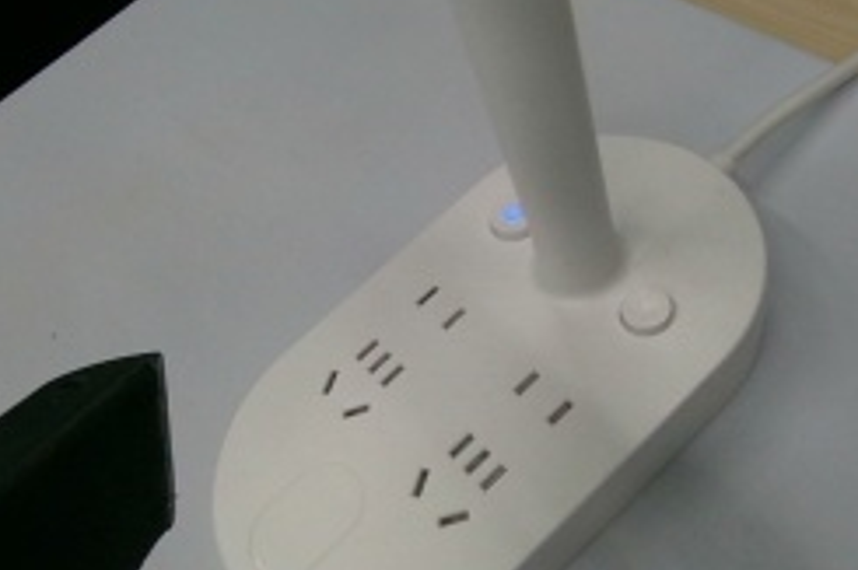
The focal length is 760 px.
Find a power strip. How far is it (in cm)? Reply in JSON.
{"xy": [474, 414], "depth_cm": 20.3}
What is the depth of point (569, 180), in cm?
17.6
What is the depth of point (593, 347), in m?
0.203
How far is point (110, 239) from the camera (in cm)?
33.1
